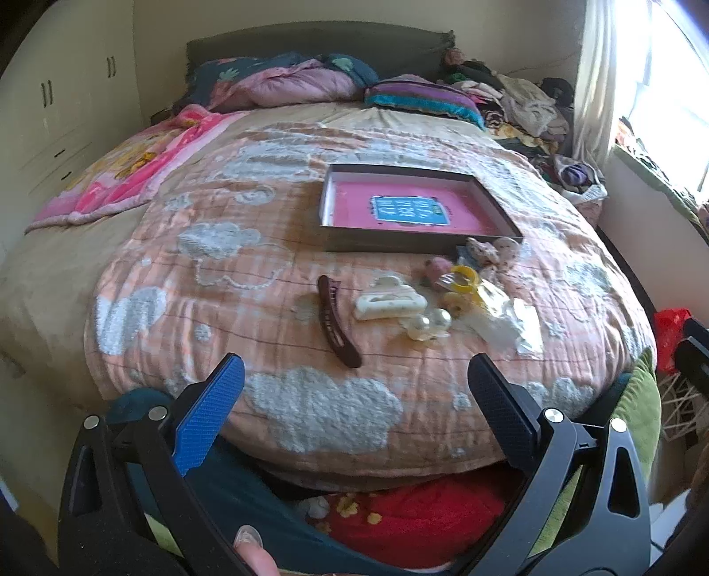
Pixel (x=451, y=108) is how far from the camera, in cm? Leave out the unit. 109.9
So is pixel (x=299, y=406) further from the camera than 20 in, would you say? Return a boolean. False
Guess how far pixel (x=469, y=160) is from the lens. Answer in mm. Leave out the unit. 688
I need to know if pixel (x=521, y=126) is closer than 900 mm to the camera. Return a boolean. False
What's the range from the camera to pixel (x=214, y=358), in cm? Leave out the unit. 25.5
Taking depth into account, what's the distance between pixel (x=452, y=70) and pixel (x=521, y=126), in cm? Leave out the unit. 65.6
